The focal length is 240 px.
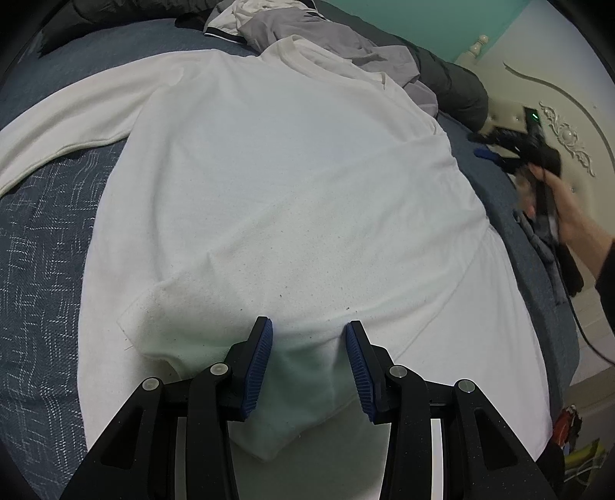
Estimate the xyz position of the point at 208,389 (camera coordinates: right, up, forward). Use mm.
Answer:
(-31, -40, 61)

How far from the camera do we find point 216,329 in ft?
0.313

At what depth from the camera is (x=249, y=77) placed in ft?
0.656

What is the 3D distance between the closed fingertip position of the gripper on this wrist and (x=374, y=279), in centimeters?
4.9

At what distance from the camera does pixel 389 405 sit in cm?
6.0

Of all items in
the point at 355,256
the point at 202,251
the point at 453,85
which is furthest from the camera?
the point at 453,85

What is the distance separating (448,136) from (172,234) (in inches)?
28.51

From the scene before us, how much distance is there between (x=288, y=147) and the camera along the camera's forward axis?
16.5 cm

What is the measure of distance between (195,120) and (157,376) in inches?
6.54

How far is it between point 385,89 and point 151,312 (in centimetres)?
42.8

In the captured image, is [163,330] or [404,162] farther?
[404,162]

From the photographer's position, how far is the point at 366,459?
9.4cm

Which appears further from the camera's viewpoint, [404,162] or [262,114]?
[404,162]

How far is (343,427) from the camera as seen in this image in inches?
3.99

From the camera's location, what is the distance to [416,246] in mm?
176

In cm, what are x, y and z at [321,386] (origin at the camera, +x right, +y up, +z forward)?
(0.7, -6.2, 10.4)

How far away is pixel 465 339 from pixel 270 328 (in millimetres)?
167

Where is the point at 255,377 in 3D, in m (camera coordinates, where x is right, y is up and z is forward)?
(-0.019, -0.042, 0.076)

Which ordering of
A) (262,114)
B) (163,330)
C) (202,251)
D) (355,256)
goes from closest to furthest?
(163,330), (202,251), (355,256), (262,114)

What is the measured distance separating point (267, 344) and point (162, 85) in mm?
230

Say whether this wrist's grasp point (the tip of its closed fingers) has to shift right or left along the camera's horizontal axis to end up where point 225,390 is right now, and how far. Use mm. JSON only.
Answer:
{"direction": "left", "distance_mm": 26}

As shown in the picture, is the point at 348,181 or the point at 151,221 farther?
the point at 348,181

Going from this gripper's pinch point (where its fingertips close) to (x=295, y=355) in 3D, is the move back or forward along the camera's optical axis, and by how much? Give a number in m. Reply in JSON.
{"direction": "back", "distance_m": 0.024}

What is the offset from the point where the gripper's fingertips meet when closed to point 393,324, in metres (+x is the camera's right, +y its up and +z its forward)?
(0.054, -0.006, 0.007)

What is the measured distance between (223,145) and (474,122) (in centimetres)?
108.5

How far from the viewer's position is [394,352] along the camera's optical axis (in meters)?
0.131

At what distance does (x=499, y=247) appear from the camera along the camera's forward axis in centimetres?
29.3
